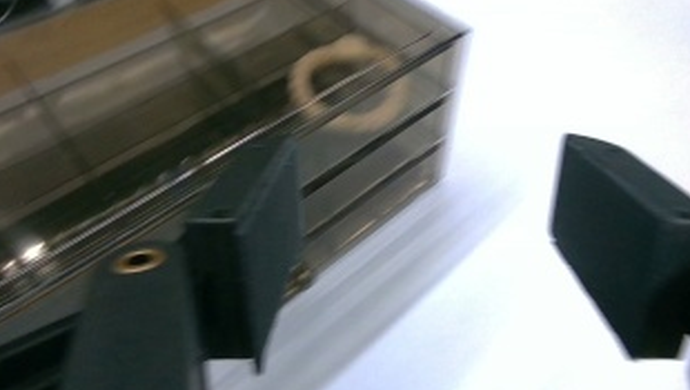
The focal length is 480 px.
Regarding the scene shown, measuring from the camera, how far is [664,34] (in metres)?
0.366

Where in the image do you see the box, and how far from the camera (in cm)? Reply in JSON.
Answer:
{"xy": [154, 154], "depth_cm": 28.4}

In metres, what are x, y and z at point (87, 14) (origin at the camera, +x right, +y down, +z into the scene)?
(-0.119, -0.085, 0.237)

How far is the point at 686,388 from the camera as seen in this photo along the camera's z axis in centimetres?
20.9

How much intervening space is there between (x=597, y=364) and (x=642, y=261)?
0.177 meters

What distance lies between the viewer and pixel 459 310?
239mm

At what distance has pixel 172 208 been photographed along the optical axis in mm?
161

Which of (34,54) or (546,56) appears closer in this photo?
(34,54)

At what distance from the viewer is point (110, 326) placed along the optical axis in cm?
6.5

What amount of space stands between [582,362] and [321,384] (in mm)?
123

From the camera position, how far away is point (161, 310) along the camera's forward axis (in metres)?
0.067

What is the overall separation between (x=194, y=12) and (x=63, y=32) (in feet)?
0.201

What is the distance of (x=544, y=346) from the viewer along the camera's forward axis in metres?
0.225

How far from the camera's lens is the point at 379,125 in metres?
0.210

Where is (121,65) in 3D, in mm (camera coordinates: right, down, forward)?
(-113, -66, 257)

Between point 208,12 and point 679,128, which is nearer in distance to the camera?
point 208,12

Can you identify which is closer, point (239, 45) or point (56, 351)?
point (56, 351)

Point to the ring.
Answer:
(352, 88)
